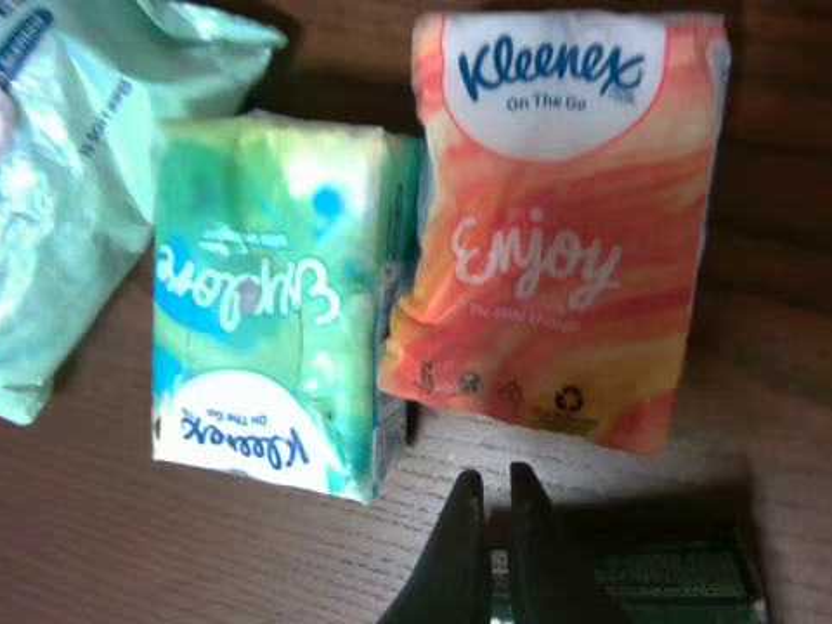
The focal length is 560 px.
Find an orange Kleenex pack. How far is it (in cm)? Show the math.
Location: (571, 97)
Edge pixels: (423, 198), (703, 238)
Size in the image = sqrt((703 - 423)^2 + (238 - 198)^2) = 283 px
Real size ≈ 4.9 cm
Distance from the camera = focal length * real size / size in the image = 560 * 4.9 / 283 = 9.7 cm
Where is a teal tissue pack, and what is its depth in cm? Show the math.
Location: (285, 196)
Edge pixels: (272, 483), (291, 121)
Size in the image = sqrt((291 - 272)^2 + (483 - 121)^2) = 362 px
Real size ≈ 7.2 cm
Distance from the camera = focal length * real size / size in the image = 560 * 7.2 / 362 = 11.1 cm
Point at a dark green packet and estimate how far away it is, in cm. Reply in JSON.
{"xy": [678, 583], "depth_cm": 10.8}
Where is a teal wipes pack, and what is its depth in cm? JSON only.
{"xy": [61, 75], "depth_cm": 11.0}
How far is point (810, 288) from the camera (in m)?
0.112
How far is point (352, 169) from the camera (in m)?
0.103
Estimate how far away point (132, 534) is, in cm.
16.1
